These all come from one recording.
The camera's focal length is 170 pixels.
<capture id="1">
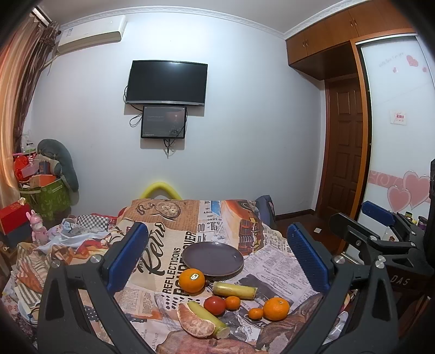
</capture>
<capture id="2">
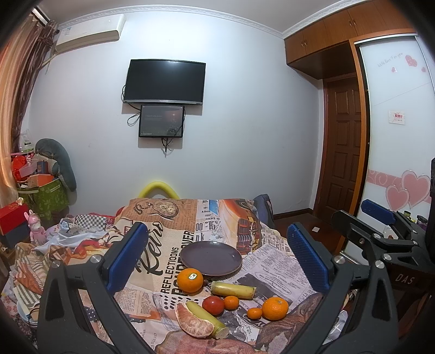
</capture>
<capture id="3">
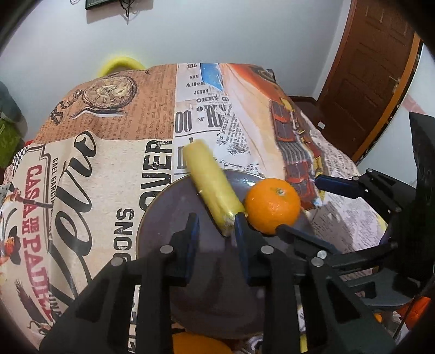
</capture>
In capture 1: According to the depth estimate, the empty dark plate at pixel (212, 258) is 0.49m from the camera.
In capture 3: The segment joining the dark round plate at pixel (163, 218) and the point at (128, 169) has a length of 0.10m.
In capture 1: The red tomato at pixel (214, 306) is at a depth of 0.27m.
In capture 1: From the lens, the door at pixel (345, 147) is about 1.65m away.
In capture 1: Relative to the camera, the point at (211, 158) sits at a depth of 1.62m.
